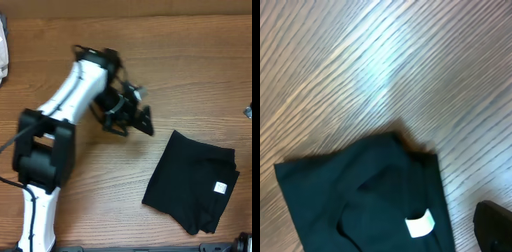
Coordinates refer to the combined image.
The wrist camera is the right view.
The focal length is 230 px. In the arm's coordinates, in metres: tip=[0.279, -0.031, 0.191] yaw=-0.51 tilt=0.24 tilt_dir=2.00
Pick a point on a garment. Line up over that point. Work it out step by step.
Garment: pixel (361, 200)
Spot straight below the gripper: (398, 110)
Gap right in the image ≈ -0.040 m
Gap up in the image ≈ -0.115 m
Image right, in the arm's axes = (cos(yaw), sin(yaw)) = (cos(-0.51), sin(-0.51)) = (0.873, -0.488)
Image up, in the arm's axes = (-sin(yaw), cos(yaw)) = (0.488, 0.873)
Move = gap right · image right + gap up · image up = -0.040 · (0.873, -0.488) + (-0.115) · (0.488, 0.873) = (-0.091, -0.081) m
Goal = tip + move = (0.279, -0.031) + (-0.091, -0.081) = (0.188, -0.112) m
Distance to move = √((-0.091)² + (-0.081)²) = 0.122 m
Already lined up (within 0.02 m)? 0.122 ≥ 0.02, so no
